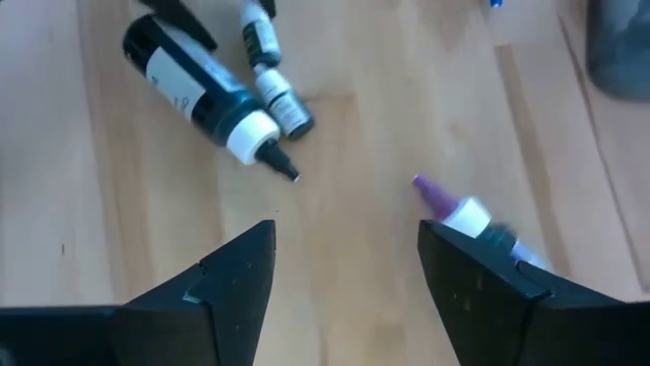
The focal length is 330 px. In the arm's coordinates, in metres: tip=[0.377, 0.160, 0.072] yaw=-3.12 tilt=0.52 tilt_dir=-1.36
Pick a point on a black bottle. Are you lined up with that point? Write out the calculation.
Black bottle: pixel (198, 85)
Going straight down, the gripper lands at: (357, 237)
Gap right in the image ≈ -0.081 m
Gap up in the image ≈ 0.078 m
Image right, in the arm's axes = (cos(yaw), sin(yaw)) = (cos(-3.12), sin(-3.12)) = (-1.000, -0.022)
Image up, in the arm's axes = (-sin(yaw), cos(yaw)) = (0.022, -1.000)
Move = gap right × image right + gap up × image up = -0.081 × (-1.000, -0.022) + 0.078 × (0.022, -1.000) = (0.083, -0.076) m
Target = tip + move = (0.377, 0.160) + (0.083, -0.076) = (0.460, 0.084) m
Distance to move = √(0.083² + (-0.076)²) = 0.113 m
Lined up (within 0.02 m)? 0.113 ≥ 0.02, so no
